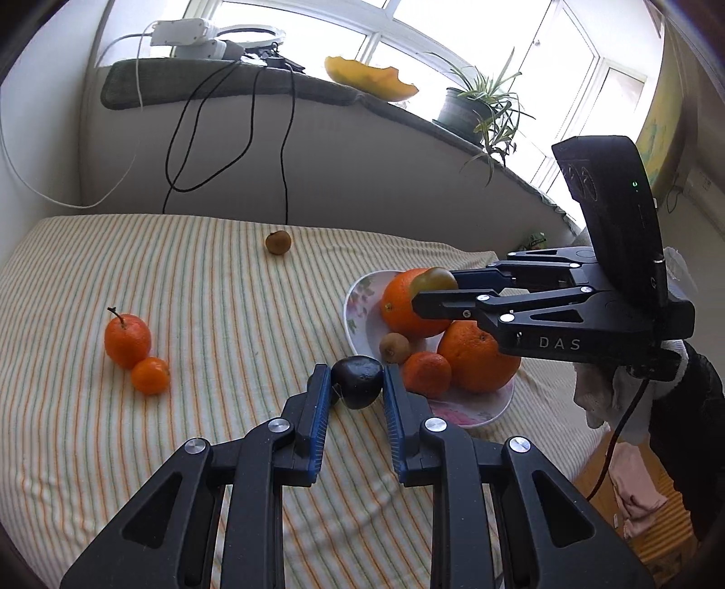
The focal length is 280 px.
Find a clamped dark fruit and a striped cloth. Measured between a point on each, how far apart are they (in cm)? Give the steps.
Clamped dark fruit: at (356, 375), depth ≈ 11.6 cm
Striped cloth: at (243, 321), depth ≈ 20.9 cm
Gap in the image plane ≈ 9.2 cm
Depth gap = 20.9 − 11.6 = 9.3 cm
Straight-line distance = √(gap in the image plane² + depth gap²) = √(9.2² + 9.3²) = 13.1 cm
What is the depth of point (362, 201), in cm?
51.2
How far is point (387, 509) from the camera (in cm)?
13.8
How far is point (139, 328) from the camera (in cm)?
14.0
